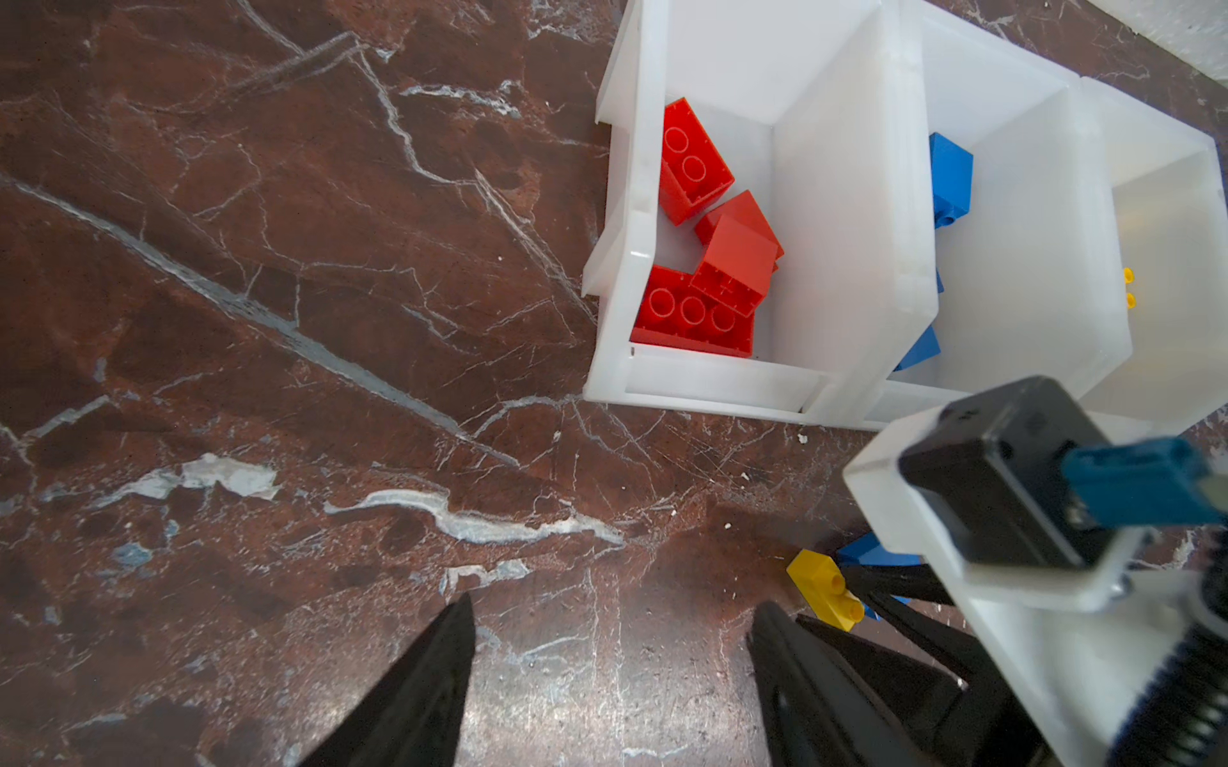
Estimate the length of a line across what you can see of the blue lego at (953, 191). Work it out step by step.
Physical span ≈ 4.5 cm
Edges: (950, 141), (955, 220)
Span in pixels = √((955 - 950)² + (220 - 141)²) = 79 px
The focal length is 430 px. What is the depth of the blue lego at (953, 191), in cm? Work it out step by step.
Distance from the camera = focal length × physical span / span in pixels = 430 × 4.5 / 79 = 24.5 cm
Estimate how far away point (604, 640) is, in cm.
19.5
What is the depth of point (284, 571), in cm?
16.5
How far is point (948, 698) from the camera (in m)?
0.13
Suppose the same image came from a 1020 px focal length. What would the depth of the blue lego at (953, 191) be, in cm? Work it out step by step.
Distance from the camera = focal length × physical span / span in pixels = 1020 × 4.5 / 79 = 58.1 cm
